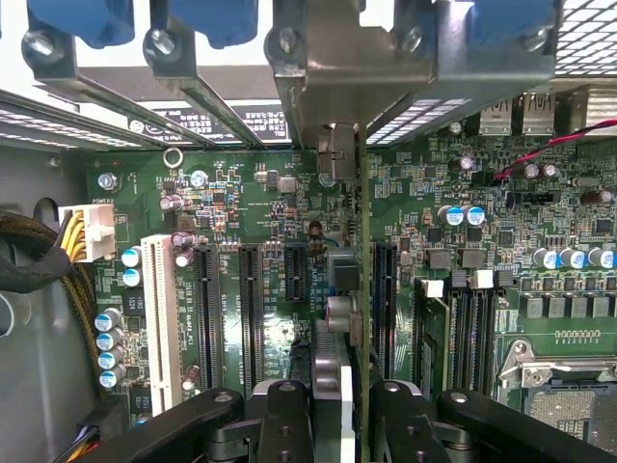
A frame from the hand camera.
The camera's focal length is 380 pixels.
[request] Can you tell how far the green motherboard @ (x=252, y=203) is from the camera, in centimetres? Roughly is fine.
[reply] 17cm
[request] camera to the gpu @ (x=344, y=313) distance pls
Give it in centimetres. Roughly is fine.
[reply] 12cm
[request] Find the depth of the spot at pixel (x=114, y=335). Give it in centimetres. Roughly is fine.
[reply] 17cm
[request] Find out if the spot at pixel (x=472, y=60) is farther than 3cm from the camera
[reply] yes
